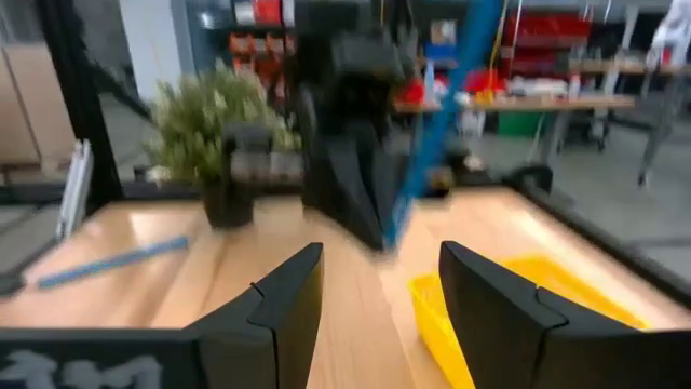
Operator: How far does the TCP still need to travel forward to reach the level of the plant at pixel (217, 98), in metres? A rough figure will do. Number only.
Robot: 0.34
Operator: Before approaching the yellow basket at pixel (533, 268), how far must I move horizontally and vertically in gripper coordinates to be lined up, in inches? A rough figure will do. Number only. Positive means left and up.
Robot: [-7, -5]
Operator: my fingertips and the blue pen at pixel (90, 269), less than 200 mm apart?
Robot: no
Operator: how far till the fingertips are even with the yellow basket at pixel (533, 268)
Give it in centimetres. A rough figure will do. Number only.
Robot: 20
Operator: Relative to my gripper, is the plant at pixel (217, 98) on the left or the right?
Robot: left
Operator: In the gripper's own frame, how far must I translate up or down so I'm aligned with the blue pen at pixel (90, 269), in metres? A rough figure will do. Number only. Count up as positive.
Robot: -0.17
